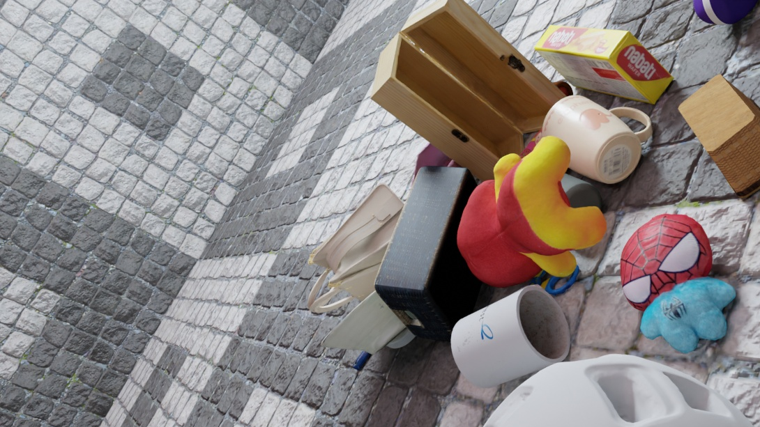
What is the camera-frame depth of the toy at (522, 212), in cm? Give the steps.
Edge pixels: (472, 273), (599, 207)
Physical span across the line of sight ≈ 16.0 cm
Span in pixels = √((599 − 472)² + (273 − 207)²) = 143 px
Focal length ≈ 640 px
Depth = focal length × physical span / span in pixels = 640 × 16.0 / 143 = 71.6 cm
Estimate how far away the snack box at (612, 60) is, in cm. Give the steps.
Edge pixels: (534, 46), (673, 78)
Physical span across the line of sight ≈ 18.5 cm
Span in pixels = √((673 − 534)² + (78 − 46)²) = 143 px
Depth = focal length × physical span / span in pixels = 640 × 18.5 / 143 = 82.8 cm
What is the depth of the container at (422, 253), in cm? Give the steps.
Edge pixels: (468, 171), (412, 331)
Physical span across the line of sight ≈ 21.8 cm
Span in pixels = √((468 − 412)² + (331 − 171)²) = 170 px
Depth = focal length × physical span / span in pixels = 640 × 21.8 / 170 = 82.1 cm
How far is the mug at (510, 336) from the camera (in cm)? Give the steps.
Edge pixels: (454, 362), (565, 315)
Physical span across the line of sight ≈ 13.1 cm
Span in pixels = √((565 − 454)² + (362 − 315)²) = 121 px
Depth = focal length × physical span / span in pixels = 640 × 13.1 / 121 = 69.3 cm
